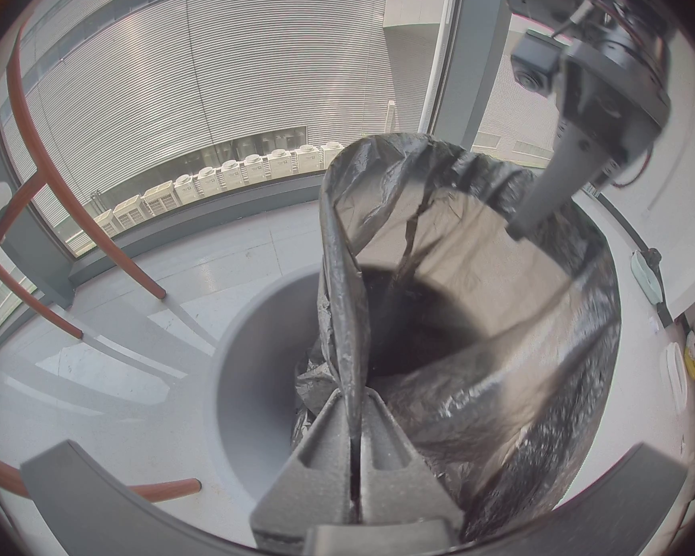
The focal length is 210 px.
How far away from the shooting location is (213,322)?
1.272ft

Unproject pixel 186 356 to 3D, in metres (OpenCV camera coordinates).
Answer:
(-0.326, 0.156, 0.340)

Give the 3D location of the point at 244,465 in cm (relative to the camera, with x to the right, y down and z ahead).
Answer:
(-7.3, 13.1, 10.5)

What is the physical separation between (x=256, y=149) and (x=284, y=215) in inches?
8.62

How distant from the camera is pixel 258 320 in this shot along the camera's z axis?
0.544ft

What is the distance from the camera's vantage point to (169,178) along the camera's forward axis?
0.46 meters

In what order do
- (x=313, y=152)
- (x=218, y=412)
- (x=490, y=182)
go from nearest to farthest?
(x=490, y=182) → (x=218, y=412) → (x=313, y=152)

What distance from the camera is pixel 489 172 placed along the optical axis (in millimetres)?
89

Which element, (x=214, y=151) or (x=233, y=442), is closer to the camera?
(x=233, y=442)

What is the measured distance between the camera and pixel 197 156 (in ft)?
1.52

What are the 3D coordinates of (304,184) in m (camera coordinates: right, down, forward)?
(-0.132, -0.289, 0.604)

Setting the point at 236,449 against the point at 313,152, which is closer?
the point at 236,449

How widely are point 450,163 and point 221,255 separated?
55.1 centimetres

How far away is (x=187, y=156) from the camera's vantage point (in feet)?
1.48

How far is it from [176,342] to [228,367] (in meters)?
0.35

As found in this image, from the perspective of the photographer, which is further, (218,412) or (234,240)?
(234,240)

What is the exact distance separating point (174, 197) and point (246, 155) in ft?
0.85

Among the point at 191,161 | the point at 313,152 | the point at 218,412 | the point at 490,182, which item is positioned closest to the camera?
the point at 490,182

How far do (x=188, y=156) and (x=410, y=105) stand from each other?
2.383 ft

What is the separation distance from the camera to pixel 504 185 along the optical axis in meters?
0.09

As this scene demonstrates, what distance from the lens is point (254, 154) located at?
1.765ft

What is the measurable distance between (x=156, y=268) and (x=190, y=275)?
0.14 m

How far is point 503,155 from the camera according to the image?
2.965 feet
